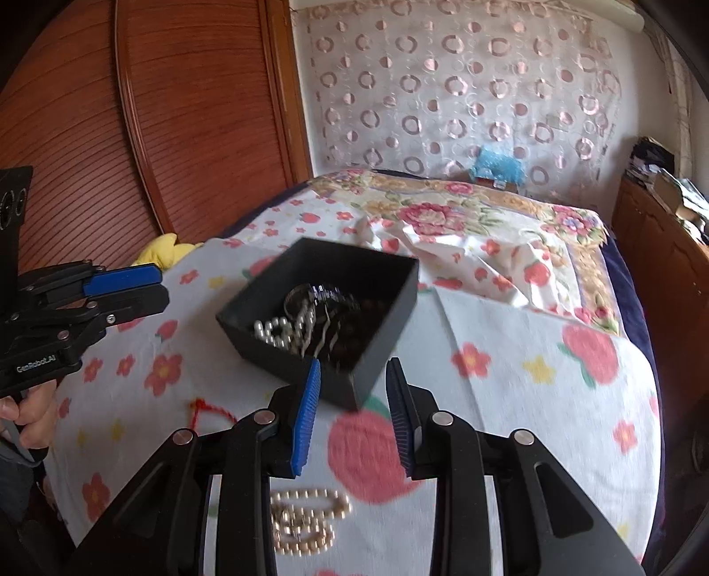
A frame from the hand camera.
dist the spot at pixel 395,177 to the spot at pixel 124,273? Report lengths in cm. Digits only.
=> 131.2
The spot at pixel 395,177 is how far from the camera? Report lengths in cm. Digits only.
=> 125.0
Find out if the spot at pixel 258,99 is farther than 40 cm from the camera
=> Yes.
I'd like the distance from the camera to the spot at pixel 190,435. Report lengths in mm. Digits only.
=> 64
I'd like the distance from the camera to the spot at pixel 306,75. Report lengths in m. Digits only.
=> 1.581
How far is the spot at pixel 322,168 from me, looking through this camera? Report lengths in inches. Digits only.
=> 84.2
